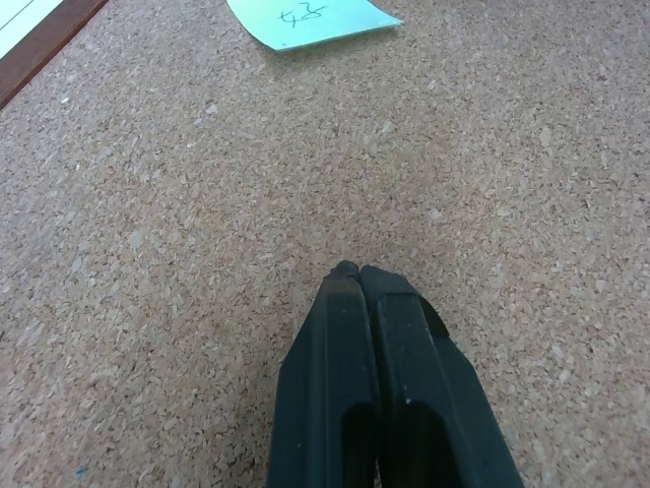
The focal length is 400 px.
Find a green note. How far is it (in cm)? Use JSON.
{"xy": [285, 24], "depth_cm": 15.9}
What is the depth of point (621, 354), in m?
0.094
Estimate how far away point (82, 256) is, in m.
0.116
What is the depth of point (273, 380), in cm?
9.6
